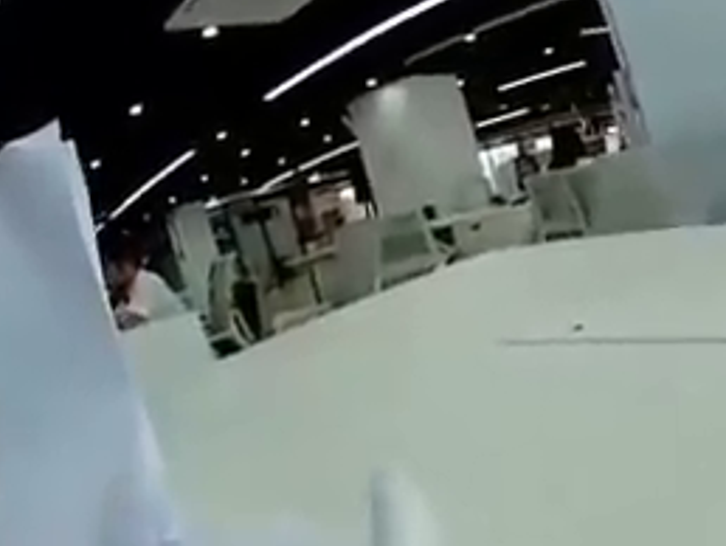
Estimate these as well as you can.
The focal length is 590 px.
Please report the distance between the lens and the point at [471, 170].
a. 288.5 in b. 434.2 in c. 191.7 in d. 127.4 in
c. 191.7 in
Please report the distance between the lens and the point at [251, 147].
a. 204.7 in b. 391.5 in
a. 204.7 in
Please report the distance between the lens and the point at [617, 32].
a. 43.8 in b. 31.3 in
a. 43.8 in
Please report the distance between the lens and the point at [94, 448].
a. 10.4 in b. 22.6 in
a. 10.4 in
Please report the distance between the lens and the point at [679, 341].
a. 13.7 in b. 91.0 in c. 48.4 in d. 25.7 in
a. 13.7 in
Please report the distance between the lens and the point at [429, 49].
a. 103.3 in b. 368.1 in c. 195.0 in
c. 195.0 in
